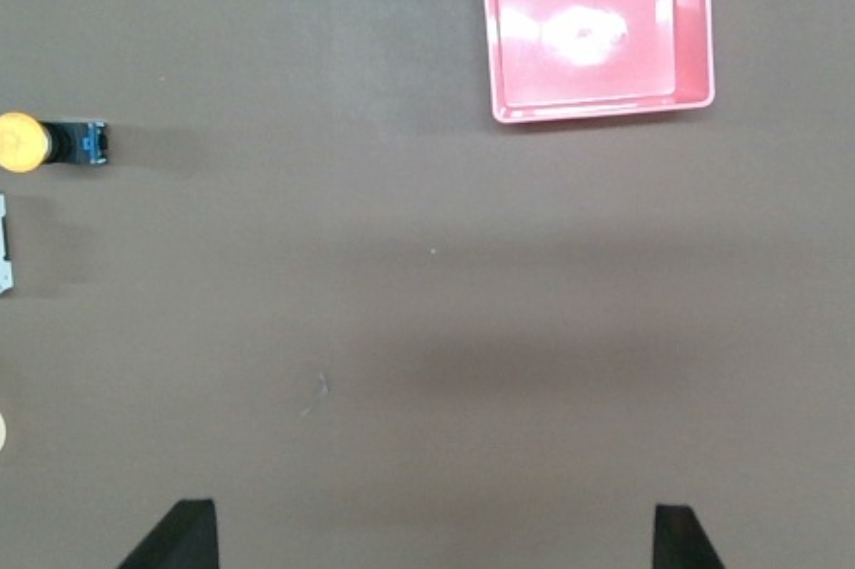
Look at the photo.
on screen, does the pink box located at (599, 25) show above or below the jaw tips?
above
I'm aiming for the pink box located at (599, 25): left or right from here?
right
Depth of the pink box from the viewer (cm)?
53.6 cm
